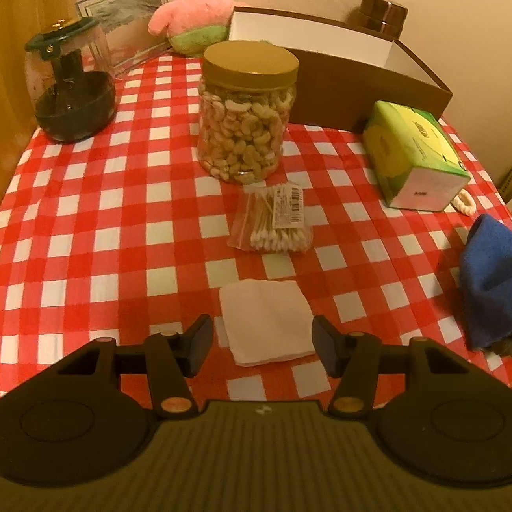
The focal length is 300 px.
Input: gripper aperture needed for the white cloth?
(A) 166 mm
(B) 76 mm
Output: B
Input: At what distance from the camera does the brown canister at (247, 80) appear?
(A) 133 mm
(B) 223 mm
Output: B
